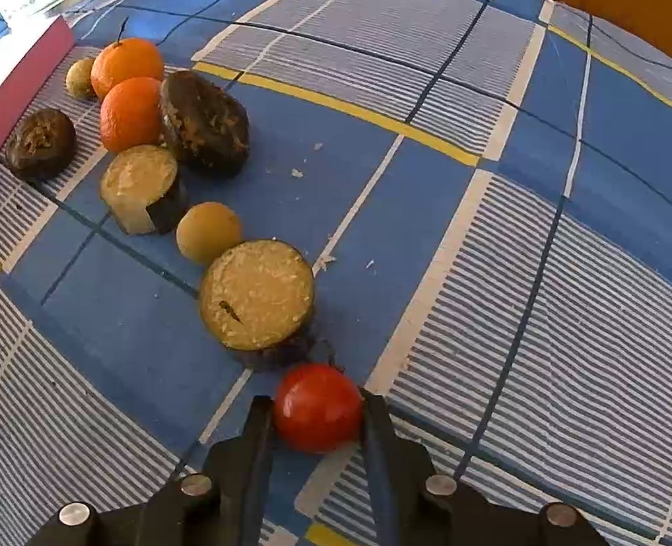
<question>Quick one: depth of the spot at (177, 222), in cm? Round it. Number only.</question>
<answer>15</answer>
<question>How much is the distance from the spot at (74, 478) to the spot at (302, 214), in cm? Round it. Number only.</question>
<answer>13</answer>
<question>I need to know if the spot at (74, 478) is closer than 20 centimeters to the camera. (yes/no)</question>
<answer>Yes</answer>
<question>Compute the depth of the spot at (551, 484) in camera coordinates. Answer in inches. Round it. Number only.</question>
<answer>4</answer>
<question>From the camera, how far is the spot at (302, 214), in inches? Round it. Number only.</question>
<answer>6</answer>
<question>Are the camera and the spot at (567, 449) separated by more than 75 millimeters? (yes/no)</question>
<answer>Yes</answer>
